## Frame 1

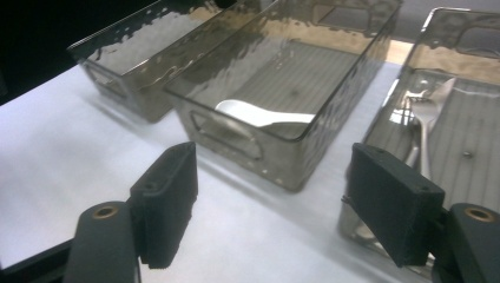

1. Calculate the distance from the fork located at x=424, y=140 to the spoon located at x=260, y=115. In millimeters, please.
169
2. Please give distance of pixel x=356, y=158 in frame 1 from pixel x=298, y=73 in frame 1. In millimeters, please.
287
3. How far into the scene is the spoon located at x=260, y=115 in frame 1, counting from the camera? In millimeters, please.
294
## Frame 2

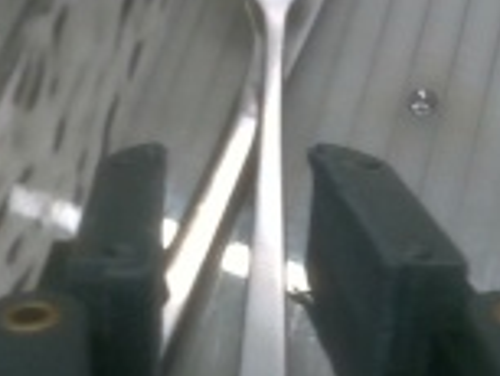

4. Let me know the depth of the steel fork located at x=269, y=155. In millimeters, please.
182
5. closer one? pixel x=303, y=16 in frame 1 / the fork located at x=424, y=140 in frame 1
fork located at x=424, y=140 in frame 1
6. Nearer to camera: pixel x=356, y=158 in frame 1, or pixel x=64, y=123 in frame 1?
pixel x=356, y=158 in frame 1
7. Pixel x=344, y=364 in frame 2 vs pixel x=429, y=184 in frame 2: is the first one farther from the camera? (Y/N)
N
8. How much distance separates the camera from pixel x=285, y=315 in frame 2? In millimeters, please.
176
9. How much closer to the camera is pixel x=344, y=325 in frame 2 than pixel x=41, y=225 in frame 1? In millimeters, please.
169
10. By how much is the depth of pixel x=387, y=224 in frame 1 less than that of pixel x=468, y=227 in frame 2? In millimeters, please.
111
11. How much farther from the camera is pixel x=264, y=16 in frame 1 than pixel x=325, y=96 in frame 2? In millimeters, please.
146
